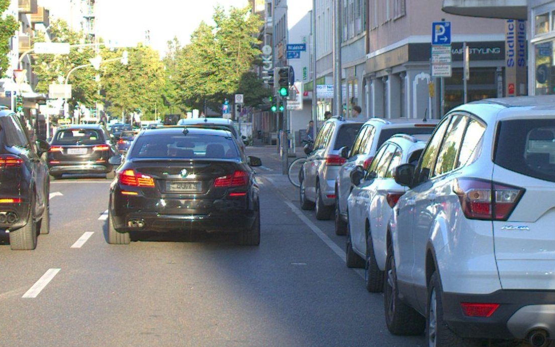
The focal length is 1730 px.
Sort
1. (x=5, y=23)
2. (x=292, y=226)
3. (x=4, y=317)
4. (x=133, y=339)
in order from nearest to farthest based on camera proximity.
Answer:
(x=133, y=339)
(x=4, y=317)
(x=292, y=226)
(x=5, y=23)

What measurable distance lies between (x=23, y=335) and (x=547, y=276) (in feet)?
15.6

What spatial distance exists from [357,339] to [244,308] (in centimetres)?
223

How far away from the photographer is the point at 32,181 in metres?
19.7

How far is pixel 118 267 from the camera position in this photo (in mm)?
17961

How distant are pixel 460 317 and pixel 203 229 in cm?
1133

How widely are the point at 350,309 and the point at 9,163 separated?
6.30 metres

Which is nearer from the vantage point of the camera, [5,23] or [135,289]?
[135,289]

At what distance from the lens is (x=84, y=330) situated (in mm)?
12848

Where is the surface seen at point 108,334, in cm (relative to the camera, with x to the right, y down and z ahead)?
(-123, 116, 1254)

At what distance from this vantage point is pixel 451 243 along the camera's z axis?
9637 millimetres

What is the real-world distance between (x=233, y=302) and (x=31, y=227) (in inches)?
209

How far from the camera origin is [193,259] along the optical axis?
19.6m

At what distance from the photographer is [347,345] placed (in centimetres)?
1215

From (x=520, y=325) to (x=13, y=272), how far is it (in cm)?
965

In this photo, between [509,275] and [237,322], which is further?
[237,322]

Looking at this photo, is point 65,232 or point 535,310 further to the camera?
point 65,232

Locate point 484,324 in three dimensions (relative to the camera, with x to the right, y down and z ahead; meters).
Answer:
(1.10, 0.80, 9.30)

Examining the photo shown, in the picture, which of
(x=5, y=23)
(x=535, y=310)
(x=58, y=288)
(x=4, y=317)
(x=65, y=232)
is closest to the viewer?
(x=535, y=310)

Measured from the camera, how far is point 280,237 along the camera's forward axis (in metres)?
23.3

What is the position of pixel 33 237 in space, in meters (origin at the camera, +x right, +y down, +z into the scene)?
(-2.84, 0.74, 20.05)

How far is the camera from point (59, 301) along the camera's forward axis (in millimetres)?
15037

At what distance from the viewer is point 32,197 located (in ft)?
64.2
